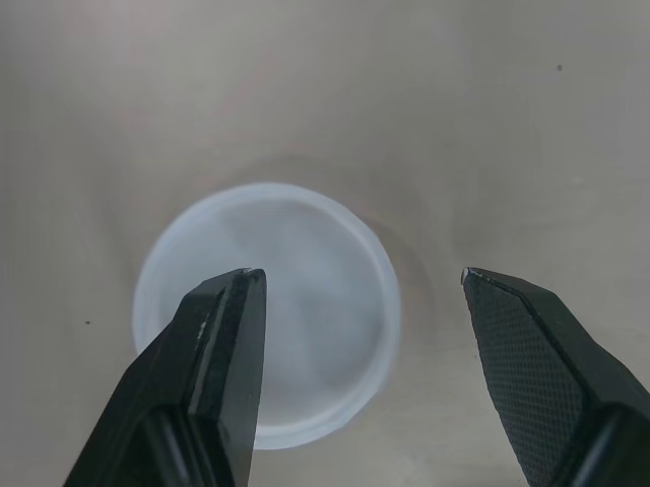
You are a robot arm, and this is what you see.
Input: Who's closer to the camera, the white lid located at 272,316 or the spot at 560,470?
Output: the spot at 560,470
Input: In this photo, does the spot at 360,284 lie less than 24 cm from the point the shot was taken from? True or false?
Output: true
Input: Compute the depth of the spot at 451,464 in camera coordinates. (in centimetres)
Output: 9.4 cm
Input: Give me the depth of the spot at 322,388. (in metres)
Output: 0.100 m
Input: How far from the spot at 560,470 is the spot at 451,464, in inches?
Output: 1.4 in
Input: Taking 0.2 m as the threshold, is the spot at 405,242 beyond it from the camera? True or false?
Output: false
